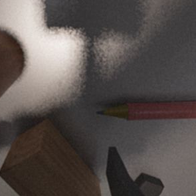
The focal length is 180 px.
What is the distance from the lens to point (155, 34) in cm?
11.8

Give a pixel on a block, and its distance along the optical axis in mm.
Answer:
(54, 181), 111 mm

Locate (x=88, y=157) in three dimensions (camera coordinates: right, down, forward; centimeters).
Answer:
(-0.9, 4.7, 15.2)

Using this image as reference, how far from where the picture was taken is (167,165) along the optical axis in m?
0.164

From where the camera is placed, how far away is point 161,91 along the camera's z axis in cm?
13.5

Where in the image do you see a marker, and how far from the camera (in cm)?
[195,109], 13.1 cm

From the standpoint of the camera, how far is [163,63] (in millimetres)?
127

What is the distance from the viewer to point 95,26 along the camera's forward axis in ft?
0.363

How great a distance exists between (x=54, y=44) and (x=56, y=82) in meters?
0.026

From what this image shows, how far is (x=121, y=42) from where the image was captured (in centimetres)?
11.7

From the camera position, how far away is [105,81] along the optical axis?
0.127 m

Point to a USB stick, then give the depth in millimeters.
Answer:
(150,187), 159 millimeters

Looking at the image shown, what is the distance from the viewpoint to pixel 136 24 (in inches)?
4.47

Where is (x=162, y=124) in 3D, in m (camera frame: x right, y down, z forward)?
(0.045, 0.019, 0.147)
